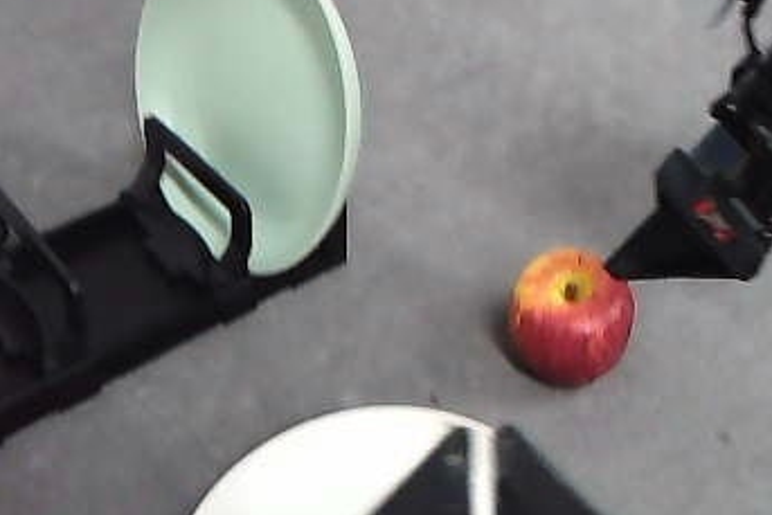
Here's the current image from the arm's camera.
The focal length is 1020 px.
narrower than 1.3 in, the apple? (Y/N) N.
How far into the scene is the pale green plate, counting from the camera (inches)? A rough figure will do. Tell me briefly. Approximately 24 in.
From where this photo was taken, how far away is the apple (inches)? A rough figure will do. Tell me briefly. Roughly 22 in.
